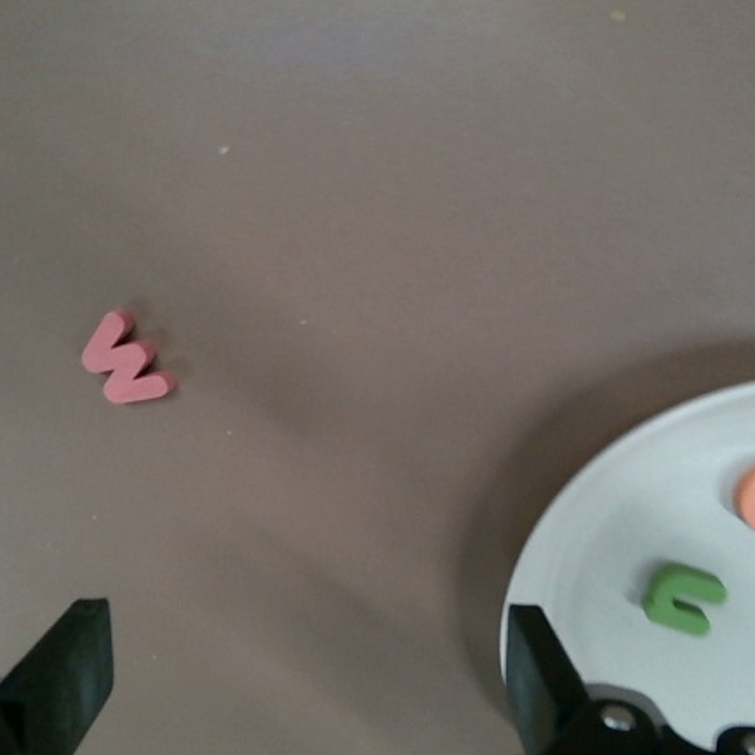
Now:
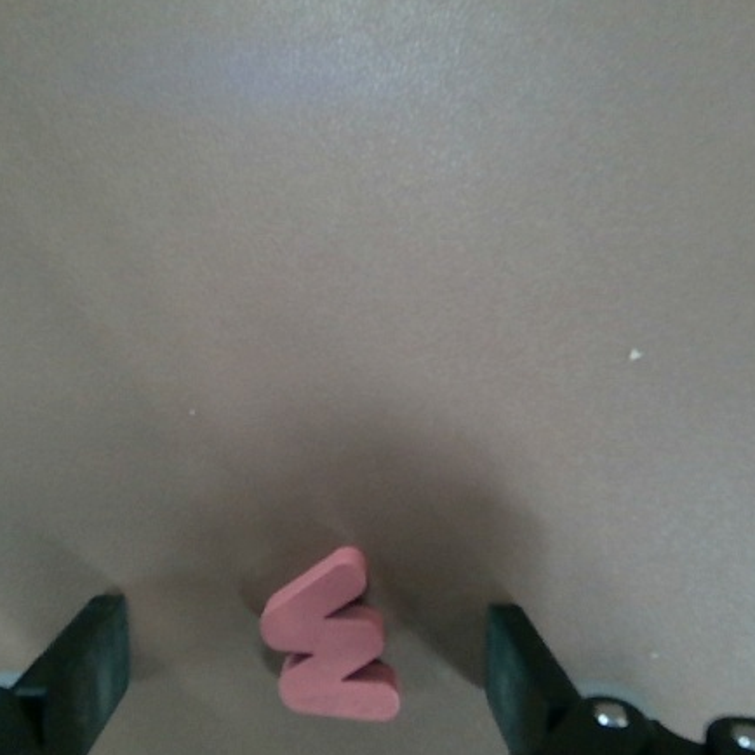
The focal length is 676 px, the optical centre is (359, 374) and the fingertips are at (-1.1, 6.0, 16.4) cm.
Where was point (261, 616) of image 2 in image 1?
[82, 356]
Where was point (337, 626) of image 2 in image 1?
[120, 351]
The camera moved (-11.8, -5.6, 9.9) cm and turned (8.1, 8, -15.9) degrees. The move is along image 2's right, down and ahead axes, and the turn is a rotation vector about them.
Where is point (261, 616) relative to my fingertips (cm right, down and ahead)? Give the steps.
Match in image 1: (82, 356)
Lens distortion: small
Corrected for the turn = (82, 356) rotated by (-8.1, -8, 15.9) degrees = (-30, 359)
Shift in x = -30 - 261 = -291 px
Pixels from centre = -30 - 359 = -389 px
Depth = (focal length × move right - pixels from centre × move ahead) / shift = (676 × (-11.8) - (-389) × 9.9) / (-291) = (-7976.8 - (-3851.1)) / (-291) = -4125.7 / (-291) = 14.2 cm
Right of the camera = (x - centre x) × depth / focal length = (261 - 359) × 14.2 / 676 = -2.1 cm
Down from the camera = (y - centre y) × depth / focal length = (616 - 374) × 14.2 / 676 = 5.1 cm
From the fingertips = (right, down, depth) - fingertips = (-2.1, 5.1, 14.2) - (-1.1, 6.0, 16.4) = (-1.0, -0.9, -2.2) cm
Is that point where the fingertips would close? maybe
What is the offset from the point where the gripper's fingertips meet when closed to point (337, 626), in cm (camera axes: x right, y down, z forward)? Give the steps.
Match in image 1: (120, 351)
Lens distortion: small
Corrected for the turn = (120, 351) rotated by (-8.1, -8, 15.9) degrees = (12, 365)
Shift in x = 12 - 337 = -325 px
Pixels from centre = 12 - 359 = -347 px
Depth = (focal length × move right - pixels from centre × move ahead) / shift = (676 × (-11.8) - (-347) × 9.9) / (-325) = (-7976.8 - (-3435.3)) / (-325) = -4541.5 / (-325) = 14.0 cm
Right of the camera = (x - centre x) × depth / focal length = (337 - 359) × 14.0 / 676 = -0.5 cm
Down from the camera = (y - centre y) × depth / focal length = (626 - 374) × 14.0 / 676 = 5.2 cm
From the fingertips = (right, down, depth) - fingertips = (-0.5, 5.2, 14.0) - (-1.1, 6.0, 16.4) = (0.6, -0.8, -2.4) cm
Is that point where the fingertips would close? yes
